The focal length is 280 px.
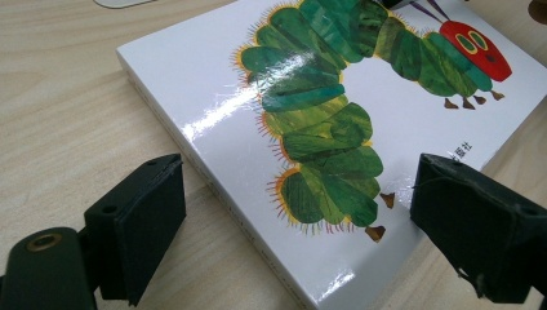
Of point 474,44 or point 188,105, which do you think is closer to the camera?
point 188,105

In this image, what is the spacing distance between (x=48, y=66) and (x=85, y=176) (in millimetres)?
57

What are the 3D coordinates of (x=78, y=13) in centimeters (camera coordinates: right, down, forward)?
(-9.7, -7.0, 13.8)

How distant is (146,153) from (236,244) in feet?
0.165

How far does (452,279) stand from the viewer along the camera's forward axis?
11.4cm

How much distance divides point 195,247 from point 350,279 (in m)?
0.052

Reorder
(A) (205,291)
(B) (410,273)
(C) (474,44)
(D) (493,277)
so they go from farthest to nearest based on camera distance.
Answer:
(C) (474,44)
(B) (410,273)
(A) (205,291)
(D) (493,277)

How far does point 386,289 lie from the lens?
0.343 ft

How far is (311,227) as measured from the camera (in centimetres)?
8.6

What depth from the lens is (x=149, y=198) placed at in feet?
0.219

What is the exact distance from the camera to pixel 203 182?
4.29 inches

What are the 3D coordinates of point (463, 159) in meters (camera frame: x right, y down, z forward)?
(0.076, 0.002, 0.112)

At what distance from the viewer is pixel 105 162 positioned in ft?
0.342

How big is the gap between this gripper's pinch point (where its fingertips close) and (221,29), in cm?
6.8

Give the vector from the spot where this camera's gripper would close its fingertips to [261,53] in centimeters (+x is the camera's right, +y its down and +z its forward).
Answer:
(-1.5, -4.9, 0.1)

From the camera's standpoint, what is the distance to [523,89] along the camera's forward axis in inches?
5.97

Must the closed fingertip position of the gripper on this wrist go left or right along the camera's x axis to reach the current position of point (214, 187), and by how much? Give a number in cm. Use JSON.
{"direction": "left", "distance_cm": 3.0}

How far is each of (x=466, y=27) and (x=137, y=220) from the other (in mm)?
205

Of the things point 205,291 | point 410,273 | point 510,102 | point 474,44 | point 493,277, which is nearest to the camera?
point 493,277

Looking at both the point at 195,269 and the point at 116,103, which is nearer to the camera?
the point at 195,269

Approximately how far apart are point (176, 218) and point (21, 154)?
64 millimetres

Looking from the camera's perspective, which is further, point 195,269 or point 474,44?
point 474,44

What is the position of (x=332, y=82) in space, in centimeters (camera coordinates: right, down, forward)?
(2.4, -3.0, 11.5)

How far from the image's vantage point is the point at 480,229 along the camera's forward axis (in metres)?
0.068

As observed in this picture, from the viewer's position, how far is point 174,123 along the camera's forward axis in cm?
9.3

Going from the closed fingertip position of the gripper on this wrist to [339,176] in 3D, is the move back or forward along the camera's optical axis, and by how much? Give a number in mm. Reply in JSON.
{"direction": "back", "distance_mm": 18}
